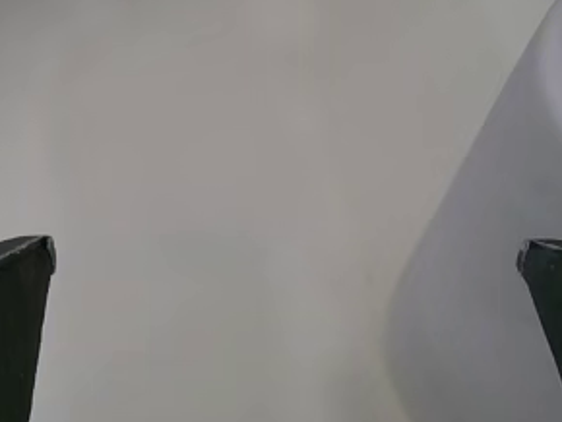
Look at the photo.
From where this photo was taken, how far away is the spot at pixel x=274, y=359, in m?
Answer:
Estimated at 0.223 metres.
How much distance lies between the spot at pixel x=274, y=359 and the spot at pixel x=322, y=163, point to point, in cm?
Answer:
My estimate is 6.8 centimetres.
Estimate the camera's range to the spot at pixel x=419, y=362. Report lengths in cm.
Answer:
Its depth is about 21.0 centimetres.
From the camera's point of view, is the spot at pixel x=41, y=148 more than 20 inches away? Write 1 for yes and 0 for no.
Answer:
0
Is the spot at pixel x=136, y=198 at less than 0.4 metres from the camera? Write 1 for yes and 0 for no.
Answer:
1
